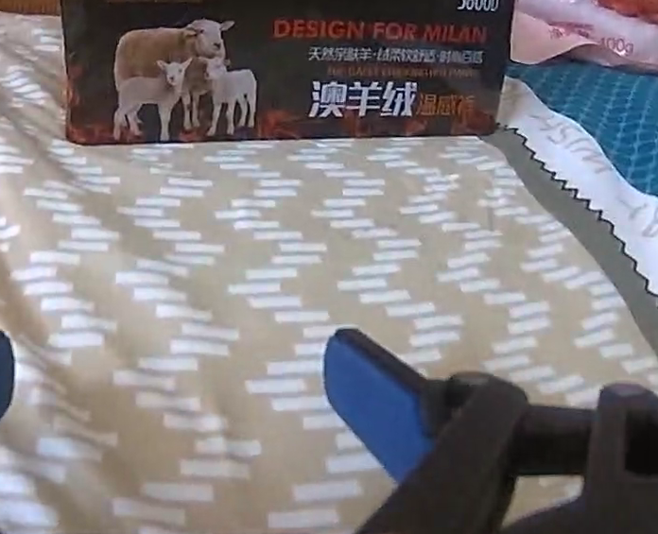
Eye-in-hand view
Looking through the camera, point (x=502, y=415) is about 9.8cm away.
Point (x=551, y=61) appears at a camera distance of 43.5cm.
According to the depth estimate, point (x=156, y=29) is 25.5cm from the camera.
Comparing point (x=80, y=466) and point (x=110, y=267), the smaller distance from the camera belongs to point (x=80, y=466).
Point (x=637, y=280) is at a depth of 24.3cm.
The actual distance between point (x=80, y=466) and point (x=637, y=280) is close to 19.7cm.
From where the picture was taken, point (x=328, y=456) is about 16.8cm away.
